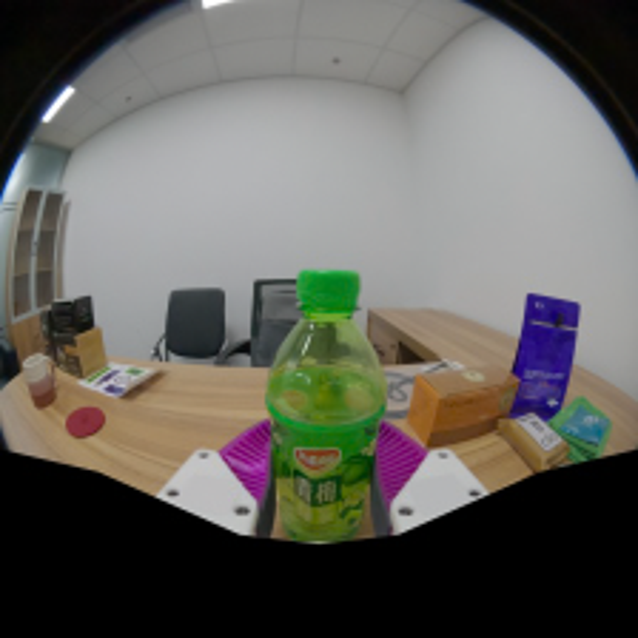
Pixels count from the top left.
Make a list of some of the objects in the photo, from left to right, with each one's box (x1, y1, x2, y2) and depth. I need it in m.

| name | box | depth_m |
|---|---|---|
| black office chair | [151, 288, 225, 362] | 1.250 |
| black office chair | [216, 279, 302, 367] | 1.052 |
| brown cardboard box | [407, 365, 518, 447] | 0.234 |

